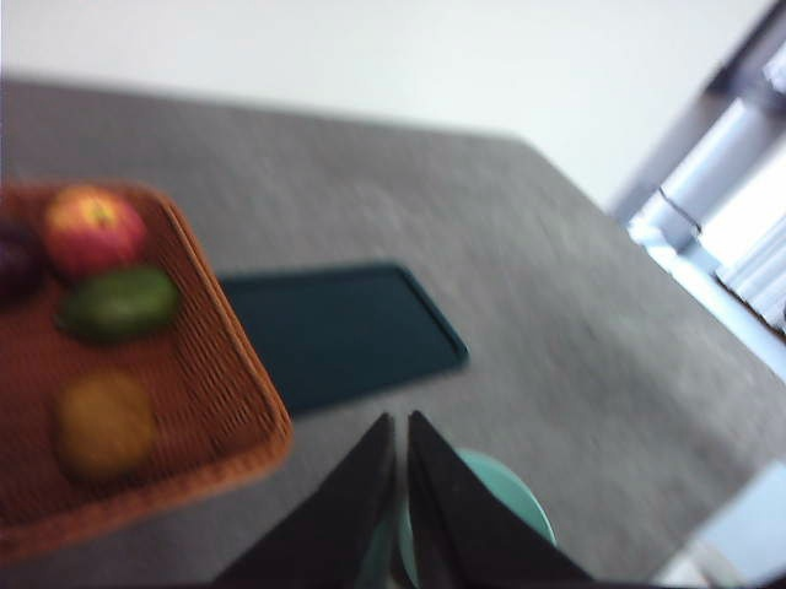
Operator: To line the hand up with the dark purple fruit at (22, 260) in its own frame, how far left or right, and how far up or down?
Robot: The gripper should go 26.3 cm left and 4.2 cm down.
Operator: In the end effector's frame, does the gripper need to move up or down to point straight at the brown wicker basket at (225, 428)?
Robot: The gripper should go down.
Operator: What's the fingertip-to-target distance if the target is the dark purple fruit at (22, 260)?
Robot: About 37.7 cm straight-line.
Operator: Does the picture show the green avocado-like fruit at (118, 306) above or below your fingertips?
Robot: The green avocado-like fruit at (118, 306) appears above the fingertips in the picture.
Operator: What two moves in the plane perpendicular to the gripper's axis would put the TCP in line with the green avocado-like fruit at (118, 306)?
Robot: Move 20.2 cm left and 7.5 cm down.
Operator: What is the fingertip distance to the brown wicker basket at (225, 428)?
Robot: My estimate: 31.1 cm.
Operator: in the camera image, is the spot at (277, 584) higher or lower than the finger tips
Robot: In the camera image, the spot at (277, 584) appears lower than the finger tips.
